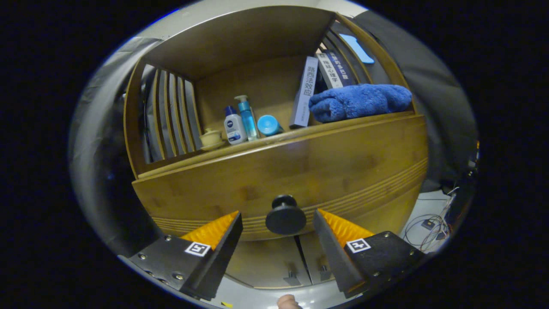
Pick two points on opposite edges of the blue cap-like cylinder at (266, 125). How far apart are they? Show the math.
Physical size ≈ 3.2 cm
Opposite edges: (258, 128), (278, 122)
Size in the image = √((278 - 258)² + (128 - 122)²) = 21 px
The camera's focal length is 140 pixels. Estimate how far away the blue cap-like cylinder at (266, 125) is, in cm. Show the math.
Depth = focal length · physical size / size in the image = 140 · 3.2 / 21 = 21.3 cm
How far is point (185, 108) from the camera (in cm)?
38.9
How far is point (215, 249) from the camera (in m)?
0.069
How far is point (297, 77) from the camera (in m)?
0.470
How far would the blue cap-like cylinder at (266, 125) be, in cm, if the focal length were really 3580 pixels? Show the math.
Depth = focal length · physical size / size in the image = 3580 · 3.2 / 21 = 545.5 cm
